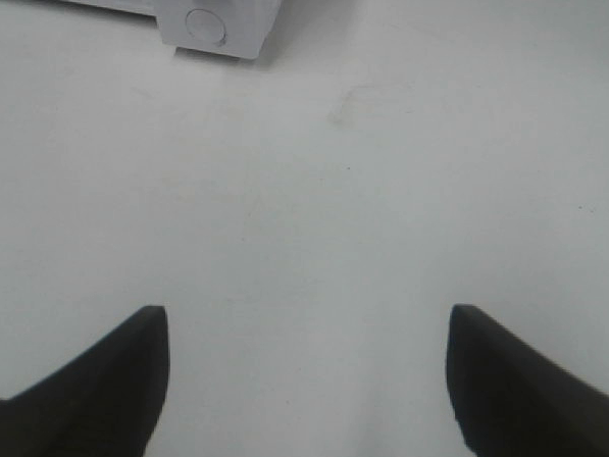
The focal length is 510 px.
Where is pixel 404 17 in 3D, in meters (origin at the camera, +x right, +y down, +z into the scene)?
(0.105, -0.222, 0.529)

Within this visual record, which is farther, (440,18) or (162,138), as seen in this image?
(440,18)

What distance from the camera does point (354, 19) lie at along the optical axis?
1.723 feet

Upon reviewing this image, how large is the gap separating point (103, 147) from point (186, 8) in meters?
0.138

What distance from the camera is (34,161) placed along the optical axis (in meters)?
0.430

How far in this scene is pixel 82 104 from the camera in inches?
18.14

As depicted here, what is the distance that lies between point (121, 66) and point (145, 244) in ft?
0.638

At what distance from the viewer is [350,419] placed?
33.9 centimetres

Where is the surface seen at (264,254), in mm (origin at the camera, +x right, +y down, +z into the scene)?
(-31, 20, 395)

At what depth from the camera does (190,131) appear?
0.450m

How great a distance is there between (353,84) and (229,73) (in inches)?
4.70

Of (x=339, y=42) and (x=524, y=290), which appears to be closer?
(x=524, y=290)

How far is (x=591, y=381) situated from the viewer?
1.165 feet

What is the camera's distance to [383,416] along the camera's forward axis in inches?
13.40

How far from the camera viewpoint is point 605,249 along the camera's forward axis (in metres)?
0.404

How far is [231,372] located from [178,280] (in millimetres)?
81

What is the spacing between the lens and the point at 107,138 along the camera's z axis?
444mm

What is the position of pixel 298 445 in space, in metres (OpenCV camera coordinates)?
(-0.004, 0.137, 0.331)

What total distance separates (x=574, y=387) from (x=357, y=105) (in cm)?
40.9

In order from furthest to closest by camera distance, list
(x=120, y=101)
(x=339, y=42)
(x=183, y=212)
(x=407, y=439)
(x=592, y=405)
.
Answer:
1. (x=339, y=42)
2. (x=120, y=101)
3. (x=183, y=212)
4. (x=407, y=439)
5. (x=592, y=405)

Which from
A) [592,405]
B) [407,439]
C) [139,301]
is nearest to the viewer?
[592,405]

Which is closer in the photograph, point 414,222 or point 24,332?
point 24,332

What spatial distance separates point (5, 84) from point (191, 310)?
0.289 m
